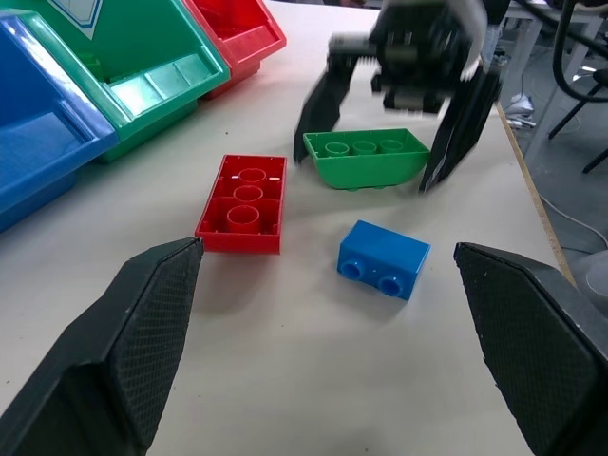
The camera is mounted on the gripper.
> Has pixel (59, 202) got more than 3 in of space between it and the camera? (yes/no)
Yes
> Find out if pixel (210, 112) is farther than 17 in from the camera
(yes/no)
No
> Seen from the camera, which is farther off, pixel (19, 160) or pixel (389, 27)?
Of pixel (19, 160) and pixel (389, 27), the more remote from the camera is pixel (389, 27).
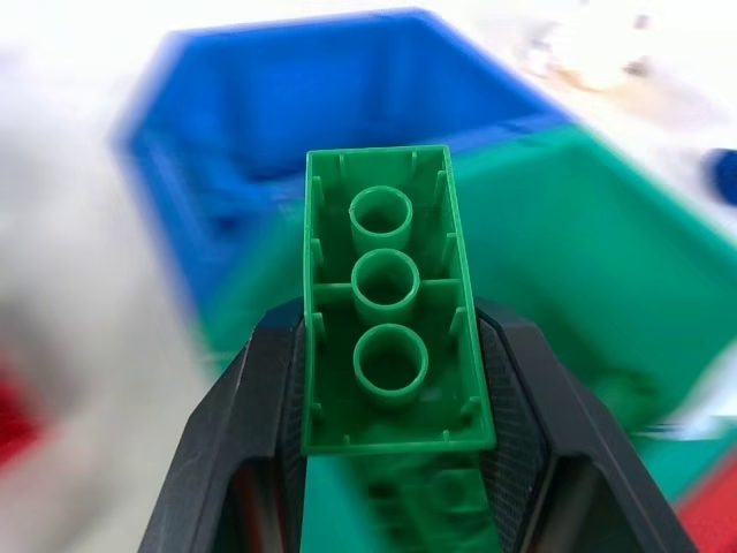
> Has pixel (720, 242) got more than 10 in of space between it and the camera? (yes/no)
No
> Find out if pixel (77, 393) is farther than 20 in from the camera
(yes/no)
No
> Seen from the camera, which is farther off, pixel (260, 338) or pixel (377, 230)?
Of pixel (260, 338) and pixel (377, 230), the more remote from the camera is pixel (377, 230).
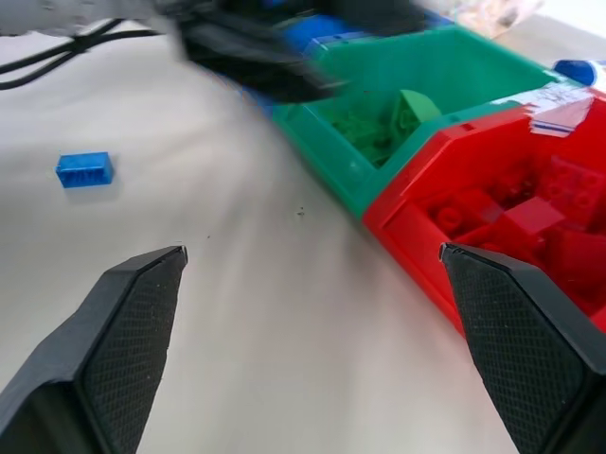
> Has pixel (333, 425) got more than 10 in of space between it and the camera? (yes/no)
No
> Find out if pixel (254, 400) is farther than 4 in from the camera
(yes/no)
Yes
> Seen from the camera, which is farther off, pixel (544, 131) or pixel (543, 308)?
Of pixel (544, 131) and pixel (543, 308), the more remote from the camera is pixel (544, 131).
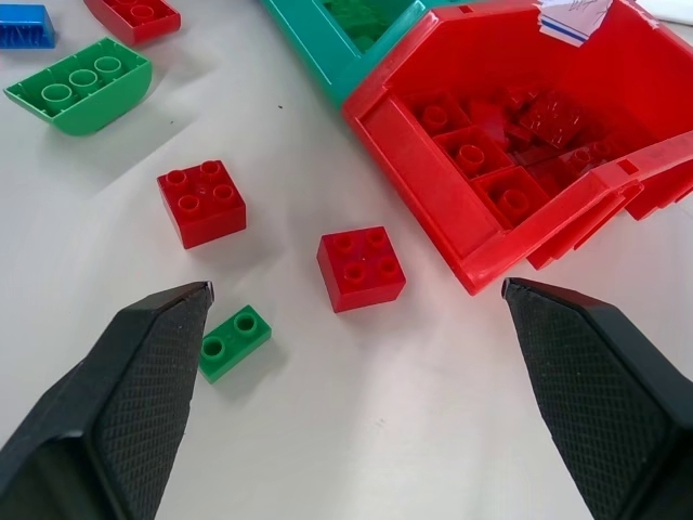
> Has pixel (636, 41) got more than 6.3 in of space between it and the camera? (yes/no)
Yes
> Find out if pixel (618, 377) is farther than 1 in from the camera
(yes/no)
Yes
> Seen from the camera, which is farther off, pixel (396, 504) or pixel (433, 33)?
Of pixel (396, 504) and pixel (433, 33), the more remote from the camera is pixel (433, 33).
